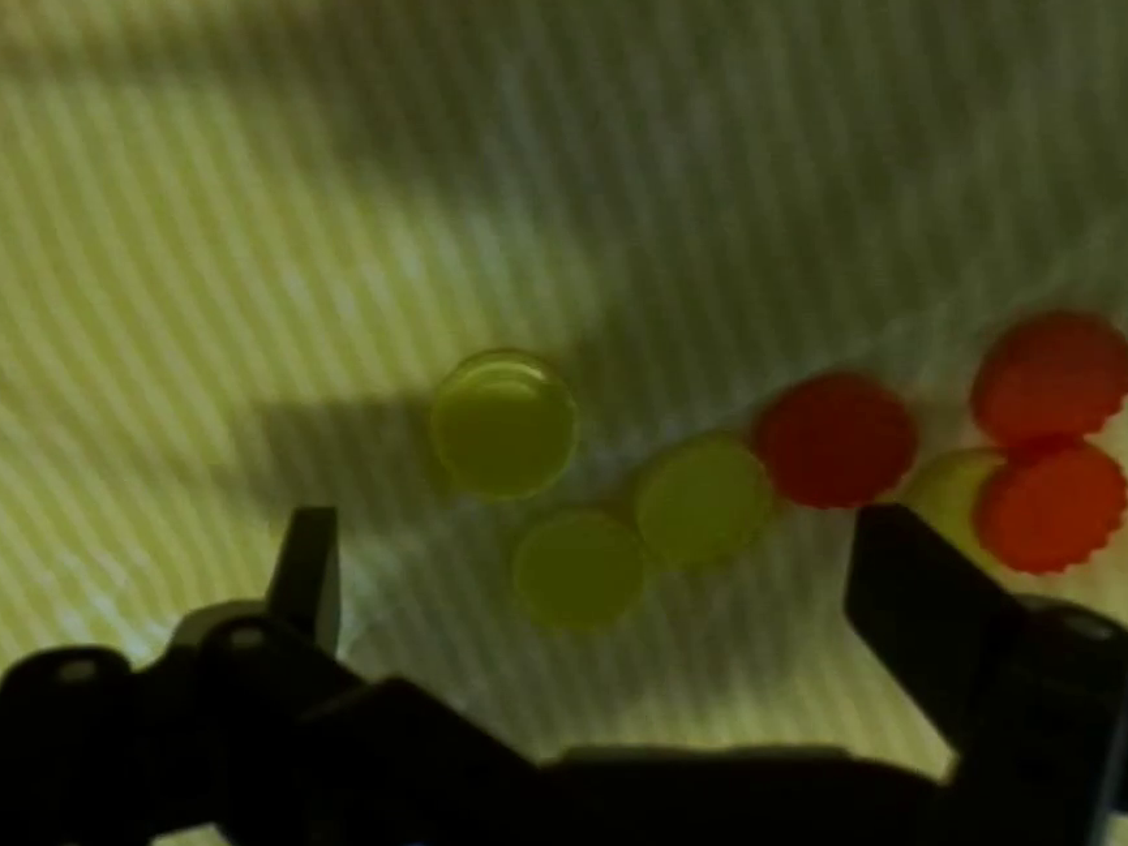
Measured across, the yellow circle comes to 31 millimeters.
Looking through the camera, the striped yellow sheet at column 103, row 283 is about 203 millimeters away.
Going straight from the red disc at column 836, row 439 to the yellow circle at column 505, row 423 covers 71 millimeters.
